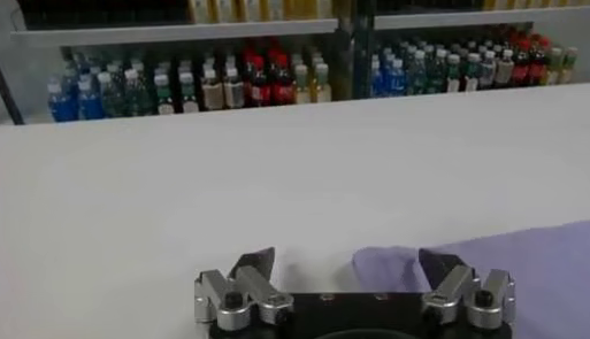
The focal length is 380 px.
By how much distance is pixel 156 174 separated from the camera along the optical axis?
338mm

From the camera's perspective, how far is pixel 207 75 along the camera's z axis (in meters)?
1.198

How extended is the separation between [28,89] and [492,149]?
1232mm

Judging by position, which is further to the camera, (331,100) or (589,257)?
(331,100)

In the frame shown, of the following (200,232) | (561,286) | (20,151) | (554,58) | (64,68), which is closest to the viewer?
(561,286)

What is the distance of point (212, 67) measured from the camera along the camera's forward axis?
1.259 m

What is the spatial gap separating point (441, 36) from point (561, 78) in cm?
50.0

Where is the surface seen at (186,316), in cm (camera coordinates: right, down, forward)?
(-6.0, 8.3, 21.9)

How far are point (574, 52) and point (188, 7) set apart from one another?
1405 millimetres

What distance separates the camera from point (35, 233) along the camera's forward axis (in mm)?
280

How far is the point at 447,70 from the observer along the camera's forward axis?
1.310 meters

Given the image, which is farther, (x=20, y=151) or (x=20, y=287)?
(x=20, y=151)

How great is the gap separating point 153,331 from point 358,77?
1071 mm

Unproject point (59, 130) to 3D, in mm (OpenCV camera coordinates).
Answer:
(-243, -41, 409)

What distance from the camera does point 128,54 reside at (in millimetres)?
1342

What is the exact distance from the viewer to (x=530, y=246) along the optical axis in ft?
0.820

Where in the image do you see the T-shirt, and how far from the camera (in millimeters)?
(576, 284), 222 millimeters

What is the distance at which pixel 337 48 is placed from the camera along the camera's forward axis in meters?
1.217
